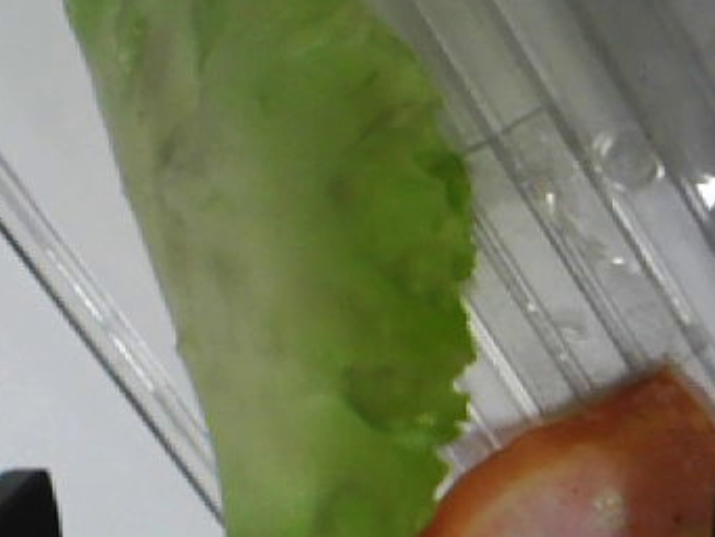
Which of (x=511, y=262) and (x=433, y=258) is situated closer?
(x=433, y=258)

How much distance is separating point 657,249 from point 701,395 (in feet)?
0.091

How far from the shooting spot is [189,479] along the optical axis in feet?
0.724

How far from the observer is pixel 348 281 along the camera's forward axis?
118mm

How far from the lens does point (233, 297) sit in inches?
5.25

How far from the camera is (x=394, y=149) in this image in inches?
4.56

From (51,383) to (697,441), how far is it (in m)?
0.132

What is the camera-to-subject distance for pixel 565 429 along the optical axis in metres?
0.183

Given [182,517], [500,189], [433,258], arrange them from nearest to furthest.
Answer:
[433,258] → [500,189] → [182,517]

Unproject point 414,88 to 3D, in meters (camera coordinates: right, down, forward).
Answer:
(0.007, -0.021, 0.118)

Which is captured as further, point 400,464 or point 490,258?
point 490,258

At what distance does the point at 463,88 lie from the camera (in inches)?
6.60

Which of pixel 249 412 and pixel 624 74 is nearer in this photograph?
pixel 249 412

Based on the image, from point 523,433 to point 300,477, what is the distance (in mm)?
74

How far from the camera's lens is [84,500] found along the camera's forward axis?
9.17 inches

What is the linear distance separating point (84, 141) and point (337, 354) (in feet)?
0.313

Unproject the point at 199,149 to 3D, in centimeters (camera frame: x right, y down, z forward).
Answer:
(-2.1, -1.6, 13.6)

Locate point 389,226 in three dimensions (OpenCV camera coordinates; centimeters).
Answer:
(0.4, -0.5, 11.6)

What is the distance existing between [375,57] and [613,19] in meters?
0.054

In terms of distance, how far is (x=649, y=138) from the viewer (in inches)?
6.35

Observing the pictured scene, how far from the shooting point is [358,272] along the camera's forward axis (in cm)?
11.7

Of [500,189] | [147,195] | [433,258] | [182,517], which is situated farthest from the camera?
[182,517]
